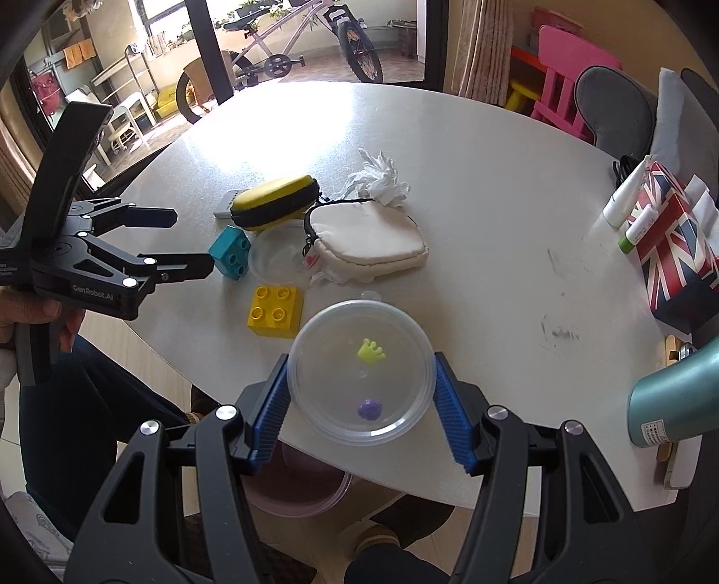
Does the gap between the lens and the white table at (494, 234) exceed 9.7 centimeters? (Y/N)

Y

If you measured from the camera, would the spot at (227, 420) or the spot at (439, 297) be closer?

The spot at (227, 420), I think.

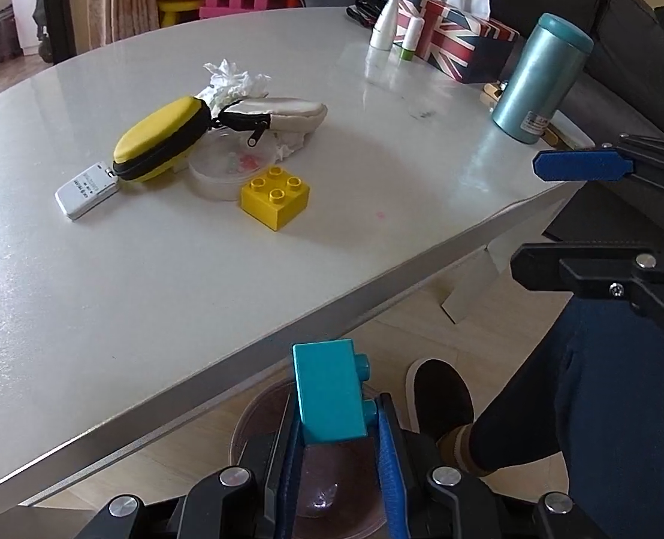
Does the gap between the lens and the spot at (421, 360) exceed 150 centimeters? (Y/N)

N

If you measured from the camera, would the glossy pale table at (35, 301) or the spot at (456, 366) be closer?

The glossy pale table at (35, 301), I think.

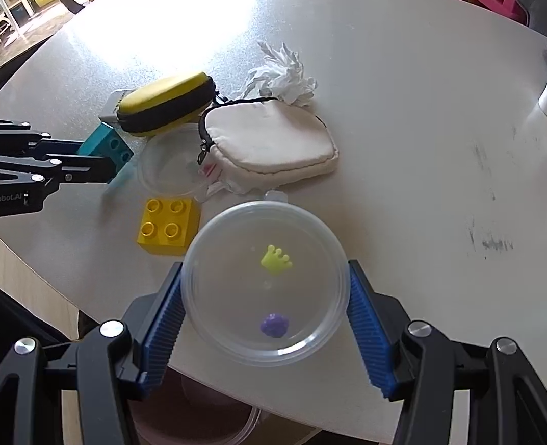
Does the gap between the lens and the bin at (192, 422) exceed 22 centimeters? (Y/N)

Y

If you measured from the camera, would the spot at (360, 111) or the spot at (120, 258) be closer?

The spot at (120, 258), I think.

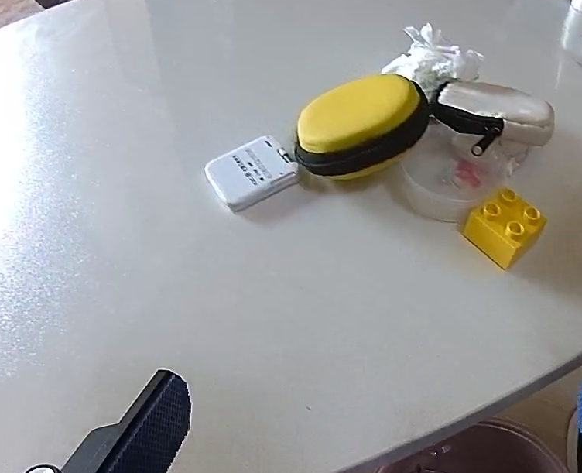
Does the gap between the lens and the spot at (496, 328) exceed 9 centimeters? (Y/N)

Y

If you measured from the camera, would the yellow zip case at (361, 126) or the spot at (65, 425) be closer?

The spot at (65, 425), I think.

